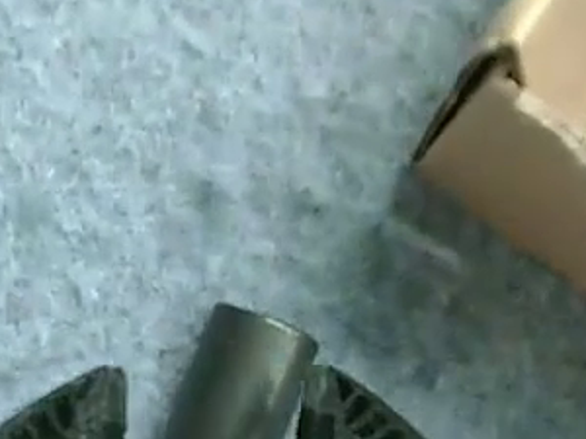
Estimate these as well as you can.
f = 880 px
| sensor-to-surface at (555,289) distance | 15.3 centimeters |
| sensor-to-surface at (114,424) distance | 11.0 centimeters |
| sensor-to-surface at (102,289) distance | 14.8 centimeters |
